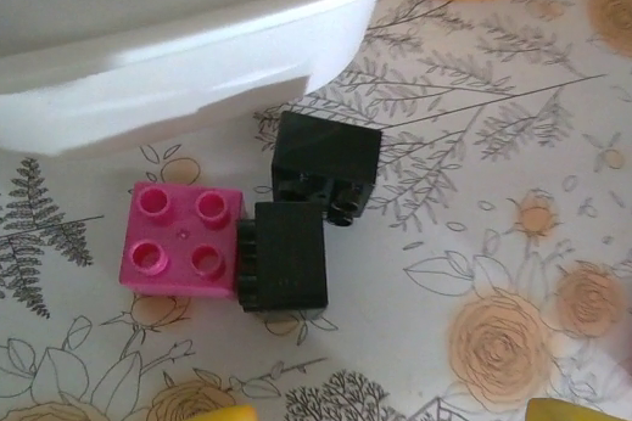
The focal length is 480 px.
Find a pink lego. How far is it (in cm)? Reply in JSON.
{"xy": [182, 239], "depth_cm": 13.8}
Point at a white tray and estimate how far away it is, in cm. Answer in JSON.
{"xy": [172, 33], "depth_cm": 10.4}
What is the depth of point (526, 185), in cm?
19.0
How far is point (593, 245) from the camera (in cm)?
18.9
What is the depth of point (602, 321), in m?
0.182
